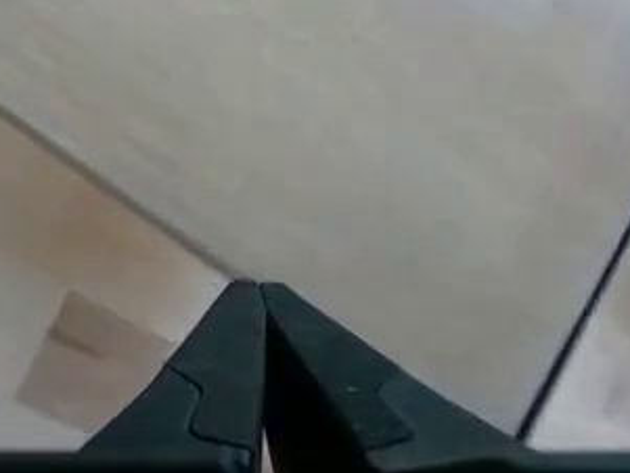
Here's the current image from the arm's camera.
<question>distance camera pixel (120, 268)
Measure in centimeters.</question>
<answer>Roughly 24.5 cm</answer>
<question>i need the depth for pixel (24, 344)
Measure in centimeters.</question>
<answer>Roughly 23.1 cm</answer>
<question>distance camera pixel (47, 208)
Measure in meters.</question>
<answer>Roughly 0.234 m</answer>
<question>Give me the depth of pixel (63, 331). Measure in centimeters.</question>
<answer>Roughly 23.7 cm</answer>
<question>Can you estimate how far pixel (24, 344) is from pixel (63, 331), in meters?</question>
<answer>Roughly 0.015 m</answer>
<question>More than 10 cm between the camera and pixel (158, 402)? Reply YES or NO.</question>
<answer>NO</answer>
